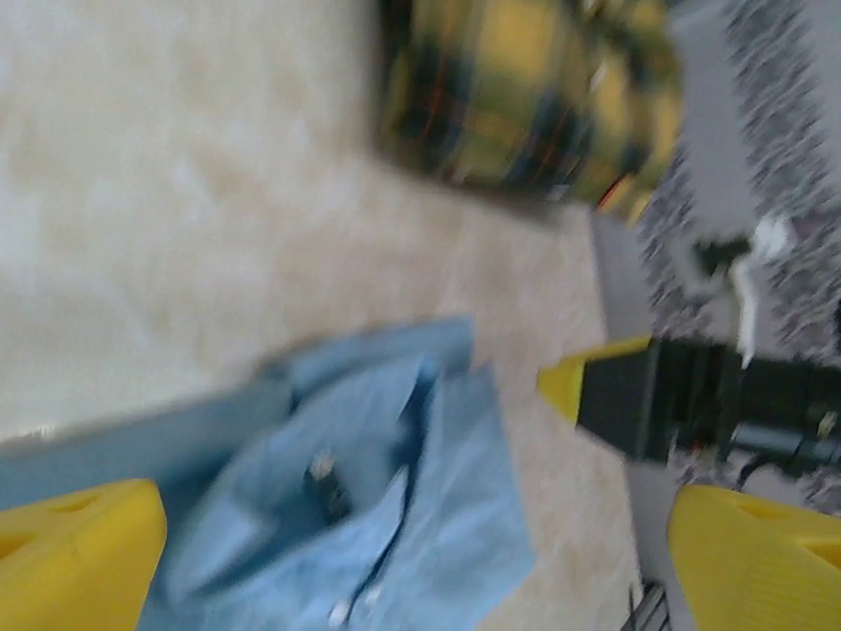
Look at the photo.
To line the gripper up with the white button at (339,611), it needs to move 3.7 cm left.
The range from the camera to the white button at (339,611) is 25.0 cm.
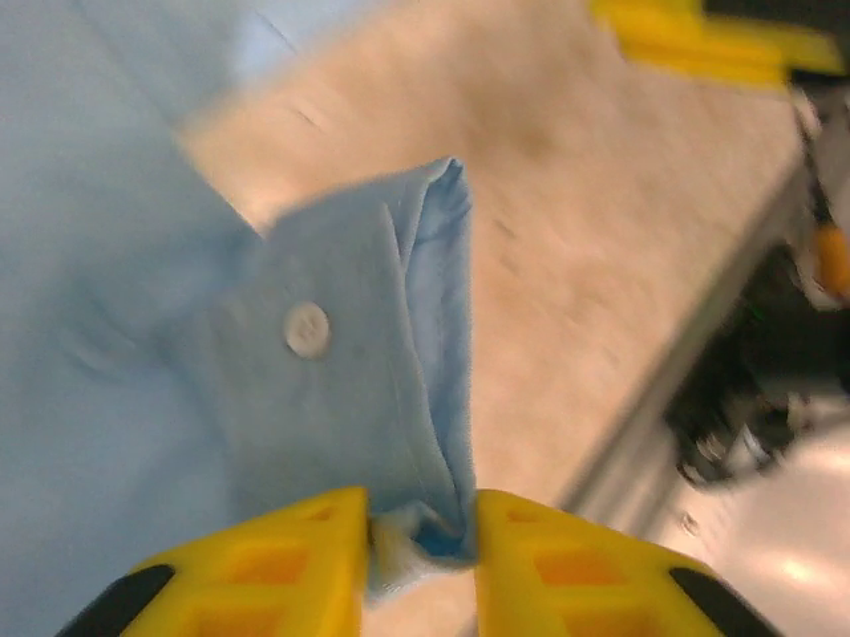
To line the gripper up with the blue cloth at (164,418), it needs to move 8.2 cm left.
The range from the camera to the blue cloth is 16.6 cm.
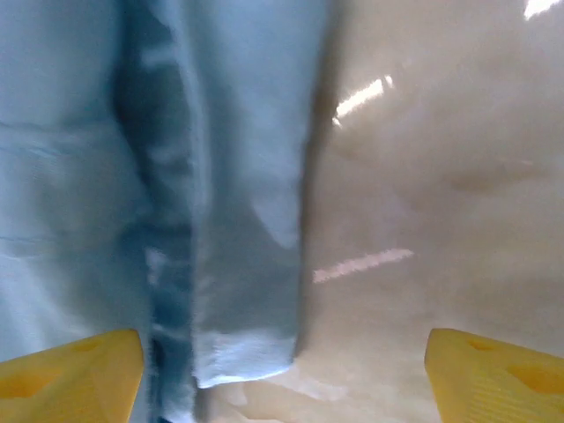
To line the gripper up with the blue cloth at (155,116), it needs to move 4.0 cm left.
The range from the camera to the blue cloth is 10.7 cm.
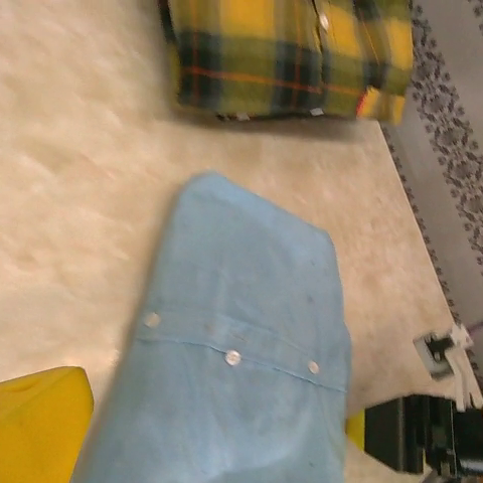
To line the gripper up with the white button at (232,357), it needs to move 4.5 cm left.
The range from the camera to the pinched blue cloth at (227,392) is 31.1 cm.
